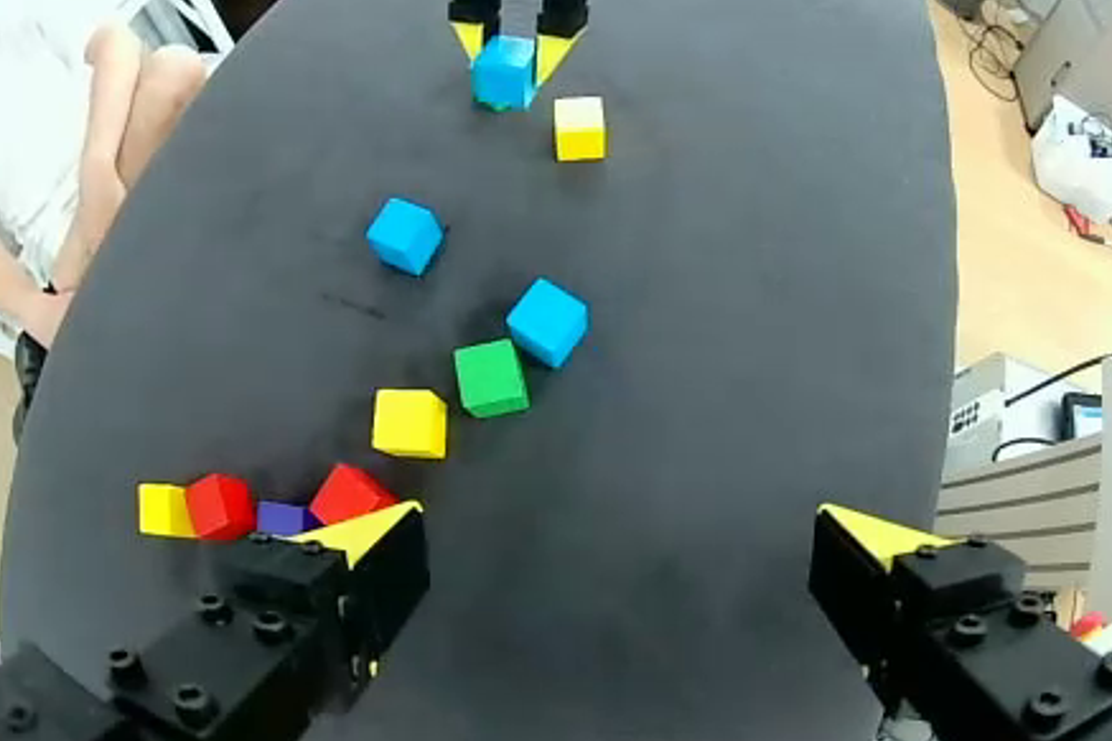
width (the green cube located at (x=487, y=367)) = 0.03 metres
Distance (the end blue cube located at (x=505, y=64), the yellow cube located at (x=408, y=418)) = 0.19 metres
